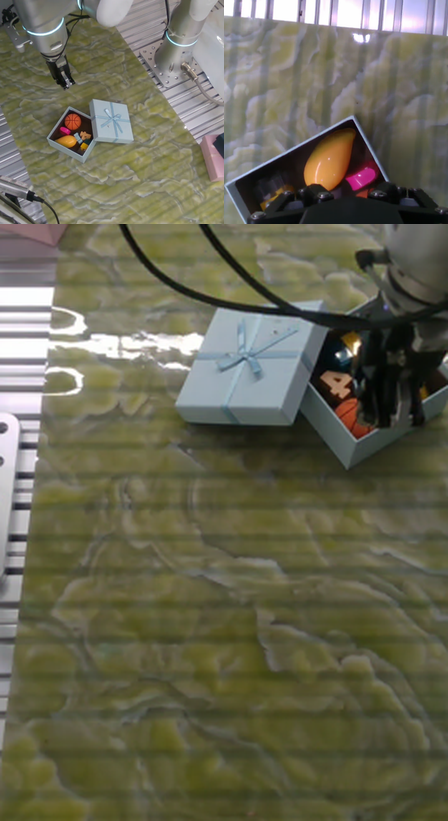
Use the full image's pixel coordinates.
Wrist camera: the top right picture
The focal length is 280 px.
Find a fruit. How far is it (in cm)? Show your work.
Position in the image: (329, 158)
Endpoints: (312, 152), (349, 161)
Apparent span = √((349 − 312)² + (161 − 152)²) = 38 px
True span ≈ 4.3 cm
Distance from the camera = focal length × true span / apparent span = 280 × 4.3 / 38 = 31.7 cm
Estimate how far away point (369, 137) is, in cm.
34.7
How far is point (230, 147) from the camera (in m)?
0.349
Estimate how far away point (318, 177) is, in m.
0.313
